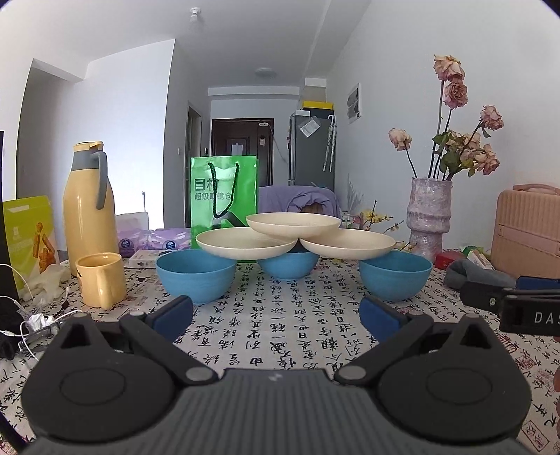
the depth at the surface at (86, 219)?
approx. 0.46 metres
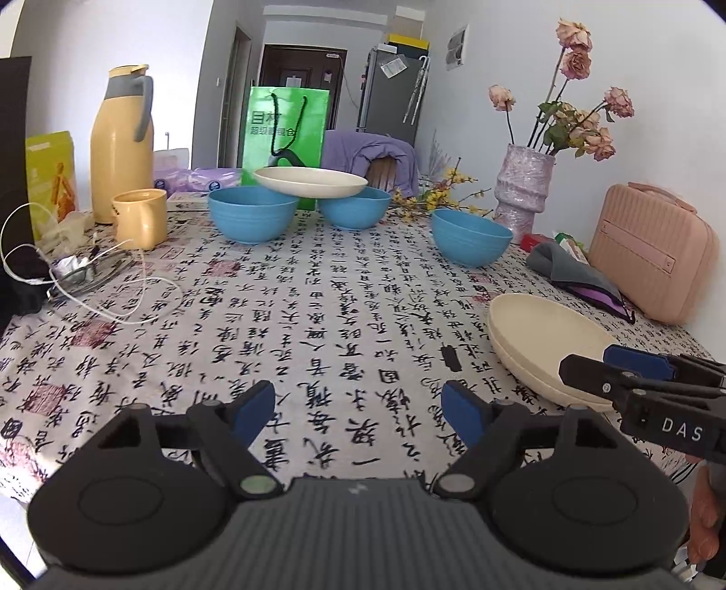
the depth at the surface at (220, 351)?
approx. 0.28 metres
